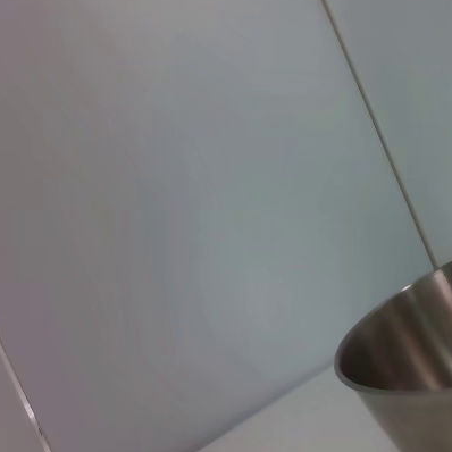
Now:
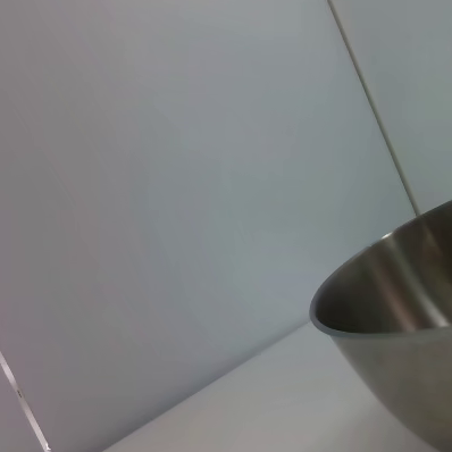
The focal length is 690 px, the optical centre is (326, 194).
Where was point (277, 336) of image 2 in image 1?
[295, 384]
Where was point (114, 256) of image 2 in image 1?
[137, 303]
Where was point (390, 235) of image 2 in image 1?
[409, 288]
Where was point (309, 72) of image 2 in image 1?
[328, 123]
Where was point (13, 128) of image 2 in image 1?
[44, 180]
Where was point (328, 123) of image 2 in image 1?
[346, 173]
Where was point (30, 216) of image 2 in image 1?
[58, 265]
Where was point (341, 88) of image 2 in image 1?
[358, 138]
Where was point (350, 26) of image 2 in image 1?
[367, 80]
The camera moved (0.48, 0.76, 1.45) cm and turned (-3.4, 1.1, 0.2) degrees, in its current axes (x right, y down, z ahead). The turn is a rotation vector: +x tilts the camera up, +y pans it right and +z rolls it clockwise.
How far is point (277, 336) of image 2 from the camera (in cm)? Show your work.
Match in image 1: (295, 384)
Lens distortion: small
With the camera's turn undone = (295, 384) rotated by (3.4, -1.1, -0.2) degrees = (283, 341)
Shift in x = 283 - 277 = 6 px, too small to triangulate
Depth ≈ 63.7 cm
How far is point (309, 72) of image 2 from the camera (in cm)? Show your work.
Match in image 1: (328, 123)
Lens distortion: small
With the camera's turn undone = (328, 123) rotated by (3.4, -1.1, -0.2) degrees = (314, 81)
Shift in y = 81 - 72 = 9 px, too small to triangulate
Depth ≈ 66.0 cm
